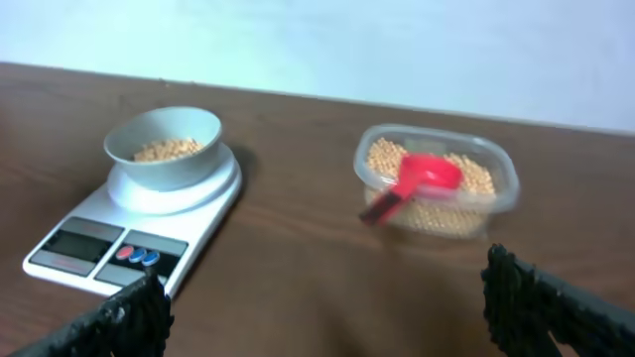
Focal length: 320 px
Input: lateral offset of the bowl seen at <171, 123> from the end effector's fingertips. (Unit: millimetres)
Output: Left 179 millimetres
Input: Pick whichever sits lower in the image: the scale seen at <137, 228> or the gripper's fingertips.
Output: The gripper's fingertips
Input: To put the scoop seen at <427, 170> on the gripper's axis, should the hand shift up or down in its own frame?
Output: Down
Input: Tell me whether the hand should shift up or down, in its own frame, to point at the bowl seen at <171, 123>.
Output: Down
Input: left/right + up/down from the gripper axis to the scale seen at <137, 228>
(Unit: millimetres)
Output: Left 180 millimetres / down 111 millimetres
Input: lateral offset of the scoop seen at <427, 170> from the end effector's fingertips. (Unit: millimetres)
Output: Right 112 millimetres
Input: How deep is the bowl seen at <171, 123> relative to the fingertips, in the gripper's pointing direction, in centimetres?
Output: Approx. 31.6 centimetres
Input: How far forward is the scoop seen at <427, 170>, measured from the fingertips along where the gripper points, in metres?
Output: Approx. 0.227 metres
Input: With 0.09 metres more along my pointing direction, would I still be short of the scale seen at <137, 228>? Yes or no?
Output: Yes
